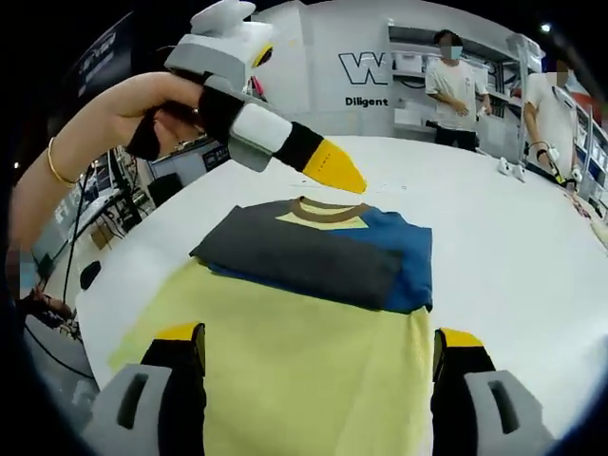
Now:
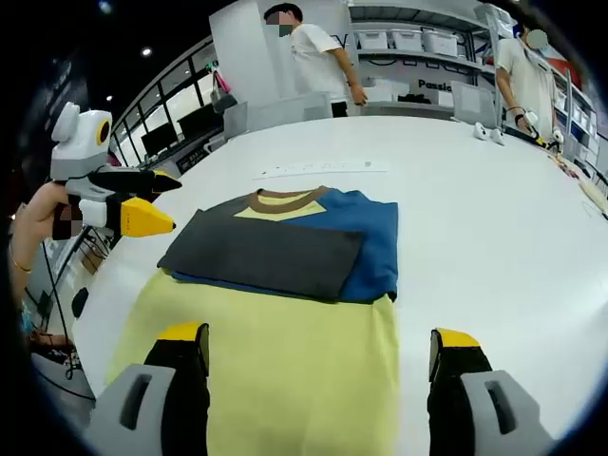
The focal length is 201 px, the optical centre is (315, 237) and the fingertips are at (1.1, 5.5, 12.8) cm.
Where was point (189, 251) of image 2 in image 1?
[228, 245]
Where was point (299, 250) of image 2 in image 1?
[344, 259]
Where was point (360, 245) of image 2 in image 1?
[400, 262]
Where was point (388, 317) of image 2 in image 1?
[424, 327]
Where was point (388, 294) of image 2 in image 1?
[425, 306]
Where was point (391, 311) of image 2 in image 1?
[427, 322]
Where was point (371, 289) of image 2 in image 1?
[410, 301]
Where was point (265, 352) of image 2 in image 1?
[305, 350]
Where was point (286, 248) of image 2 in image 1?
[331, 256]
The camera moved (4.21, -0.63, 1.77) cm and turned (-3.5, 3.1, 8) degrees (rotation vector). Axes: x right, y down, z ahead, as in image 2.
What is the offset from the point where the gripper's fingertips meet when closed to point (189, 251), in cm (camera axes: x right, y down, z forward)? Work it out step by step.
Match in image 1: (228, 245)
Lens distortion: too large to triangulate
Estimated depth ≈ 26.4 cm
Right of the camera ≈ -19.4 cm
Down from the camera ≈ 2.1 cm
From the fingertips = (right, down, depth) - fingertips = (-19.4, 2.1, 26.4) - (1.1, 5.5, 12.8) = (-20.5, -3.4, 13.6) cm
Would closing now pinch that exact spot? no
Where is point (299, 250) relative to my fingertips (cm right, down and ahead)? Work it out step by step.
Match in image 1: (344, 259)
Lens distortion: small
Corrected for the turn = (344, 259) rotated by (3.5, -3.1, -8) degrees = (335, 243)
Parallax in x = 335 - 299 = 36 px
Pixels from centre = 335 - 315 = 20 px
Depth = (focal length * move right - pixels from centre * move ahead) / parallax = (201 * 4.21 - 20 * 1.77) / 36 = (846.21 - 35.4) / 36 = 810.81 / 36 = 22.5 cm
Right of the camera = (x - centre x) * depth / focal length = (299 - 315) * 22.5 / 201 = -1.8 cm
Down from the camera = (y - centre y) * depth / focal length = (250 - 237) * 22.5 / 201 = 1.5 cm
From the fingertips = (right, down, depth) - fingertips = (-1.8, 1.5, 22.5) - (1.1, 5.5, 12.8) = (-2.9, -4.0, 9.7) cm
Would closing now pinch that exact spot? no
